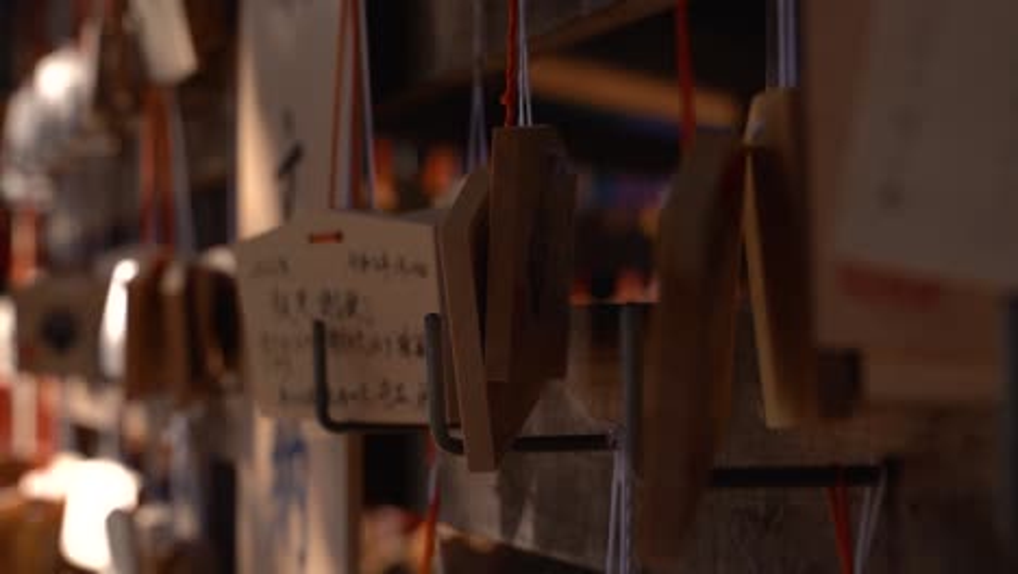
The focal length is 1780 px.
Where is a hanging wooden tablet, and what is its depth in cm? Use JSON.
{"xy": [779, 259], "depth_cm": 50.5}
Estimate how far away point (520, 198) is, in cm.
54.3
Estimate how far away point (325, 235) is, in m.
0.607
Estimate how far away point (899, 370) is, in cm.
47.7
